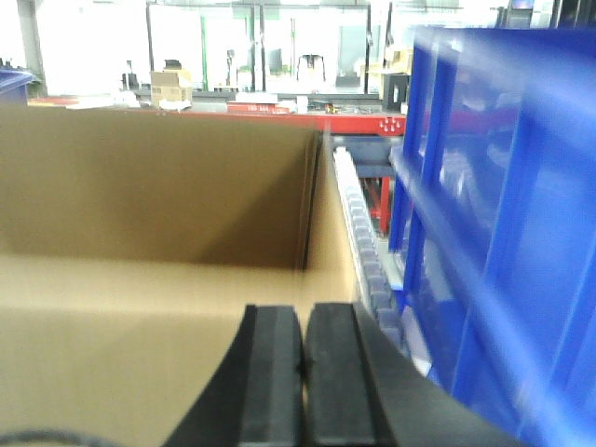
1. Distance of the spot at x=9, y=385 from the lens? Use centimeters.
From the lens, the spot at x=9, y=385 is about 17.0 centimeters away.
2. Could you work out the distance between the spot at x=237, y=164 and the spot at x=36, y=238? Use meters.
The spot at x=237, y=164 and the spot at x=36, y=238 are 0.223 meters apart.
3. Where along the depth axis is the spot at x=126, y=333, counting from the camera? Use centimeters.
From the viewpoint of this photo, the spot at x=126, y=333 is 17.0 centimeters away.
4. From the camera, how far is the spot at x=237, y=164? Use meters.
The range from the camera to the spot at x=237, y=164 is 0.446 meters.
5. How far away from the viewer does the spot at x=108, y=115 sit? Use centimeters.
From the lens, the spot at x=108, y=115 is about 43.6 centimeters away.
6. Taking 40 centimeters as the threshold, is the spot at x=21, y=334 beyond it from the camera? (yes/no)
No.
